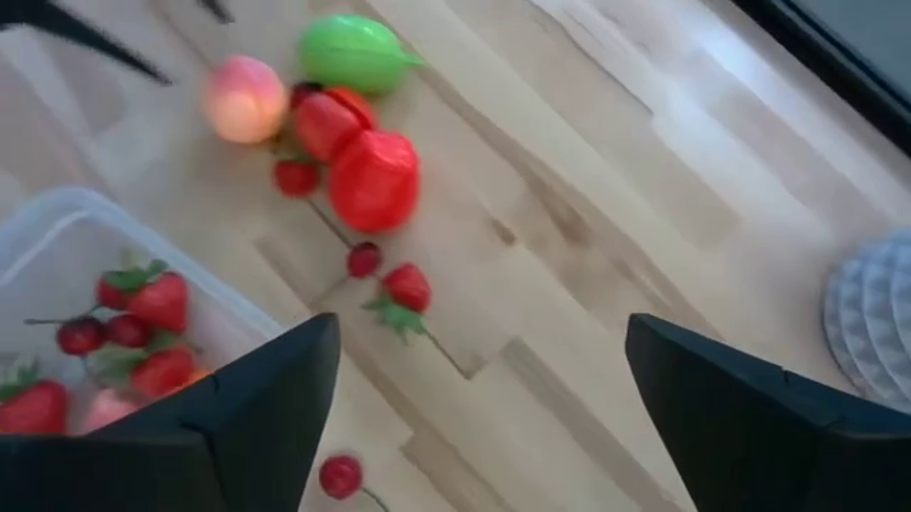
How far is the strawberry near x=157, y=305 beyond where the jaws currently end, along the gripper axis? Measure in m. About 0.135m.
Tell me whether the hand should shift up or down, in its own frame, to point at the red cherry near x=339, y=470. Down.
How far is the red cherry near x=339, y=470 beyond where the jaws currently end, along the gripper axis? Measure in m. About 0.100m.
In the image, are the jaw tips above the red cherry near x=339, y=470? Yes.
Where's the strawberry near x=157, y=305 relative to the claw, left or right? Left.
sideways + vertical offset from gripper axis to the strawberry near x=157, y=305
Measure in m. Left: 0.177m / down: 0.061m.
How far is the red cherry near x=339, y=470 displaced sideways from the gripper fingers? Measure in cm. Left: 7.4cm.
